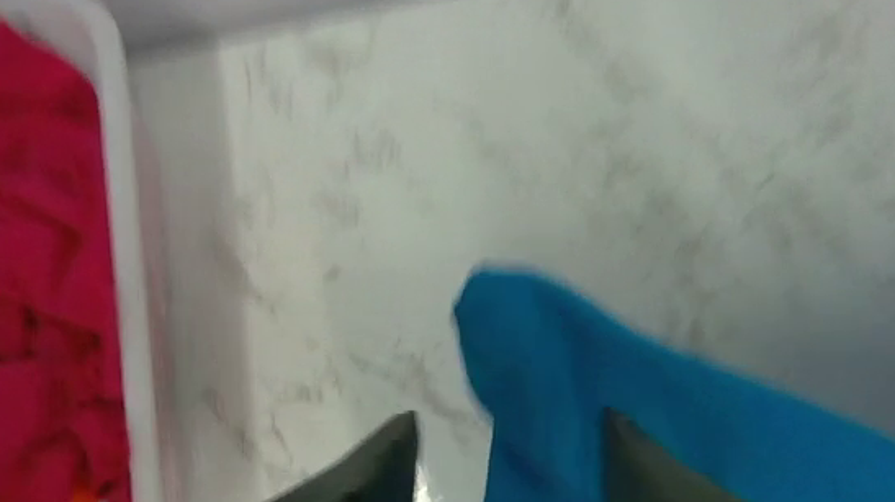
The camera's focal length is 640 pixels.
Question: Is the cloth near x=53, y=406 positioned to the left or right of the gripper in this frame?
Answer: I'm going with left.

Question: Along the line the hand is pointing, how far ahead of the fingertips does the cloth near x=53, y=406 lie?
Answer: Approx. 92mm.

